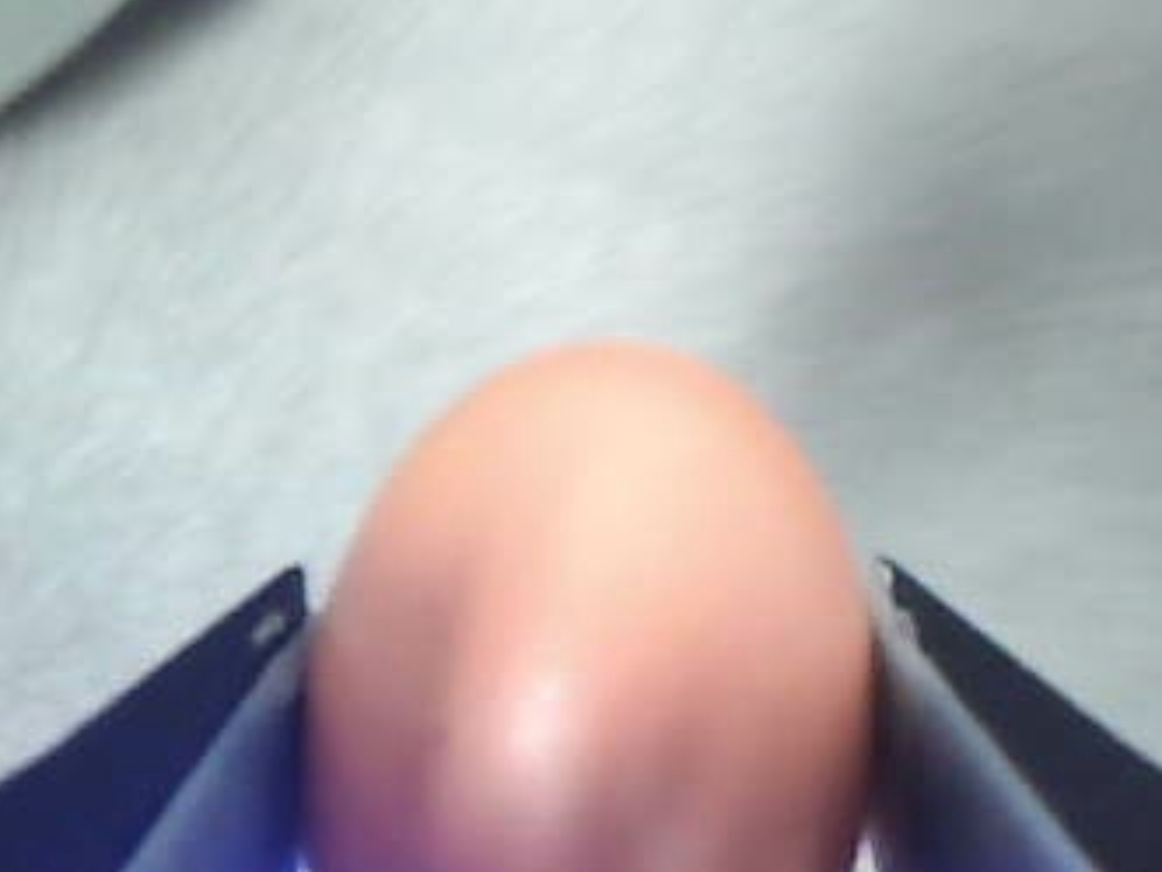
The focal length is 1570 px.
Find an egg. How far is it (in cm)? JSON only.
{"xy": [586, 695], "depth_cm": 10.8}
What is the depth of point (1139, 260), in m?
0.26
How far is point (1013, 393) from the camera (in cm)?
25.5
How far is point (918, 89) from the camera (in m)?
0.26
